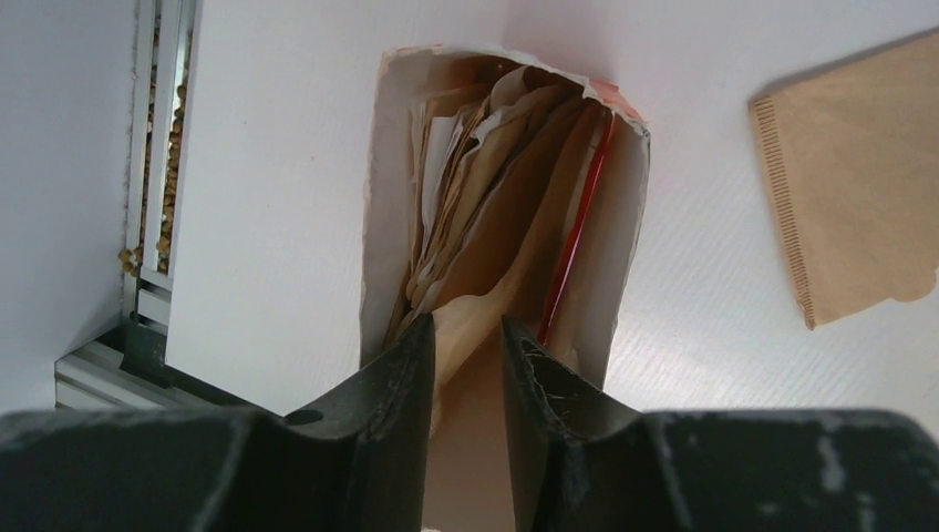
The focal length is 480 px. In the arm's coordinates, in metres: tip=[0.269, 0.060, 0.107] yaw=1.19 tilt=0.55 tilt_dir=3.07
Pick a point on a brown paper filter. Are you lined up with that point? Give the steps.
Brown paper filter: at (846, 126)
Spot straight below the gripper: (466, 324)
Error right in the picture ≈ 0.140 m
Error up in the picture ≈ 0.055 m
Picture right, in the arm's axes = (cos(yaw), sin(yaw)) = (cos(1.19), sin(1.19)) = (0.372, 0.928)
Picture up, in the arm's axes = (-sin(yaw), cos(yaw)) = (-0.928, 0.372)
Move = error right × picture right + error up × picture up = 0.140 × (0.372, 0.928) + 0.055 × (-0.928, 0.372) = (0.001, 0.150) m
New position = tip + move = (0.269, 0.060) + (0.001, 0.150) = (0.270, 0.210) m
Length of the move = √(0.001² + 0.150²) = 0.150 m
Lined up (within 0.02 m)? 0.150 ≥ 0.02, so no
